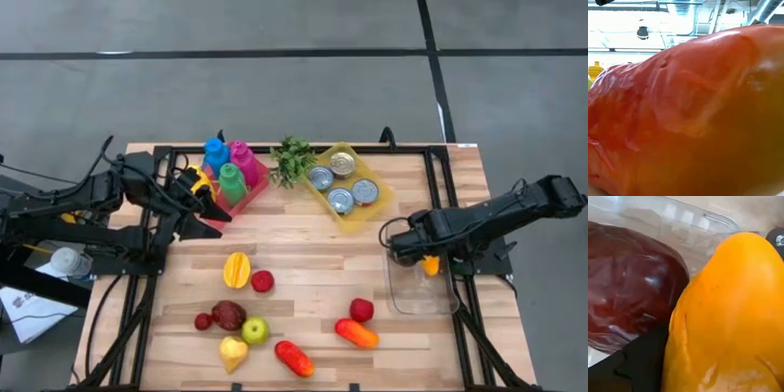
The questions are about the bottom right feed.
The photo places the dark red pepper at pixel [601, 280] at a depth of ten centimetres.
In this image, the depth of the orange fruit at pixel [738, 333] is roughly seven centimetres.
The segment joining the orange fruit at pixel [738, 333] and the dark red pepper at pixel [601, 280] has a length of seven centimetres.
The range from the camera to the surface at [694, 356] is seven centimetres.
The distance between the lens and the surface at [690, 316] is eight centimetres.
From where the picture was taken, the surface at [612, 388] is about five centimetres away.
